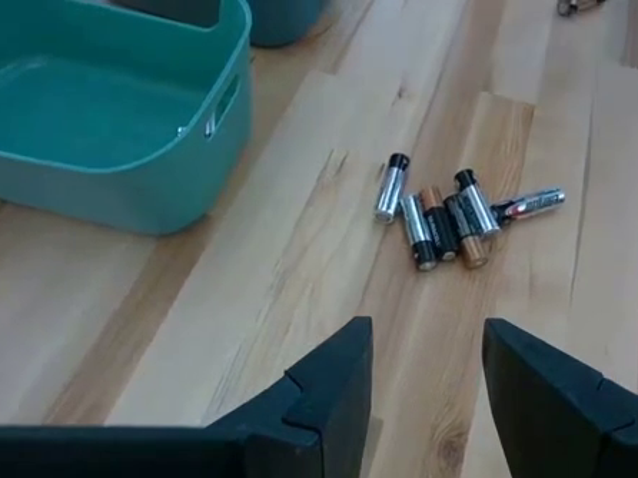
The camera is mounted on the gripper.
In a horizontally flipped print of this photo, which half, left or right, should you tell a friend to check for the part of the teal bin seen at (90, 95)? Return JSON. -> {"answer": "right"}
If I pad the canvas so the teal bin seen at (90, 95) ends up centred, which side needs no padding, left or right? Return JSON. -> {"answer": "right"}
